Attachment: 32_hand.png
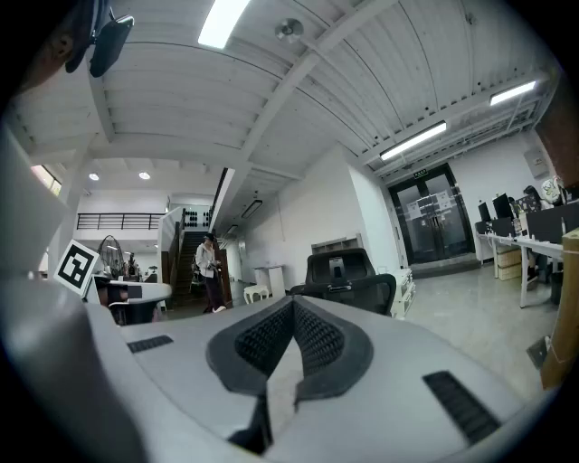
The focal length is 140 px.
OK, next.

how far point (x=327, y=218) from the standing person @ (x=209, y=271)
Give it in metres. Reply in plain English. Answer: The distance is about 2.26 m.
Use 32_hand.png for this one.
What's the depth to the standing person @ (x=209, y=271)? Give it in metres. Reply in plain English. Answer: It's about 2.19 m away.
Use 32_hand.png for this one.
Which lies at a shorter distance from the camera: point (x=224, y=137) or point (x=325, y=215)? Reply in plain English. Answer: point (x=224, y=137)
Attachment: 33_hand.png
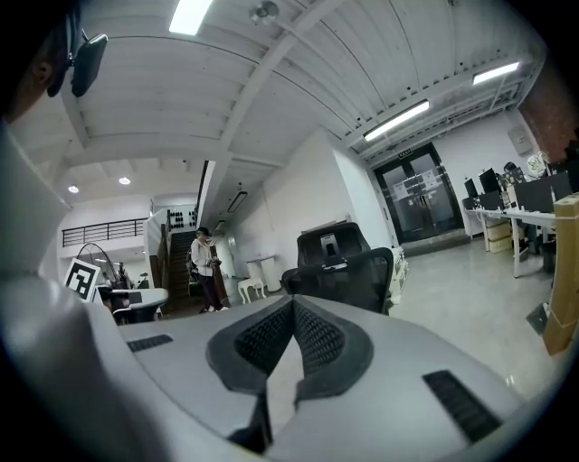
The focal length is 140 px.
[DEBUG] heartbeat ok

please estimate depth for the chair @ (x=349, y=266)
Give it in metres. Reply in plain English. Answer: 0.50 m, roughly.
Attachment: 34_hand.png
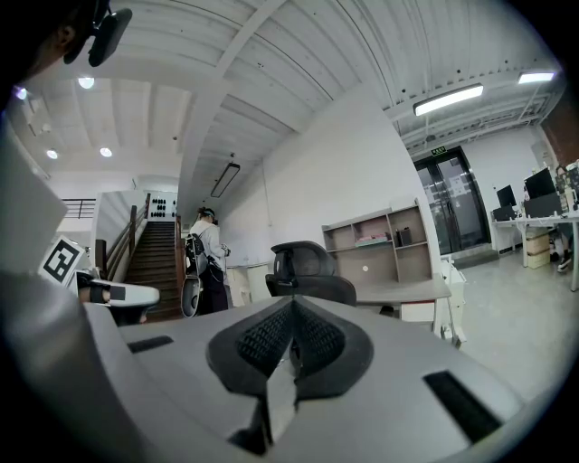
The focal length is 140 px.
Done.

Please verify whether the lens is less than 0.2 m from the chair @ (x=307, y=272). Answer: no
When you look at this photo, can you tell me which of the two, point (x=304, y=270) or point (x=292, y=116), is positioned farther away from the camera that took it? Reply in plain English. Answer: Point (x=292, y=116), by depth.
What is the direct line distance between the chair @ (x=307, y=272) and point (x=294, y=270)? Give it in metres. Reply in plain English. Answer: Around 0.06 m.
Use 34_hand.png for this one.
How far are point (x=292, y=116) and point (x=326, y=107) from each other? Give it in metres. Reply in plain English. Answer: 0.46 m
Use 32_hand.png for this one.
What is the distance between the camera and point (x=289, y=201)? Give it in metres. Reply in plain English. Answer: 2.93 m or so.
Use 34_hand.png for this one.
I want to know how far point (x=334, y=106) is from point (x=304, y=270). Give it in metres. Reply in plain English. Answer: Best guess: 1.97 m.
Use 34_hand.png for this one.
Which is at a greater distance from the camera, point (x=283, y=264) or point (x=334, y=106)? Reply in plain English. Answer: Point (x=334, y=106) is further.
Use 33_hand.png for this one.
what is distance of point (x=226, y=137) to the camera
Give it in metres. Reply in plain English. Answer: It's about 1.49 m away.
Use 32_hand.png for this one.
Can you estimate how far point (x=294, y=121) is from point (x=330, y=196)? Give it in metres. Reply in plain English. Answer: Approximately 1.22 m.
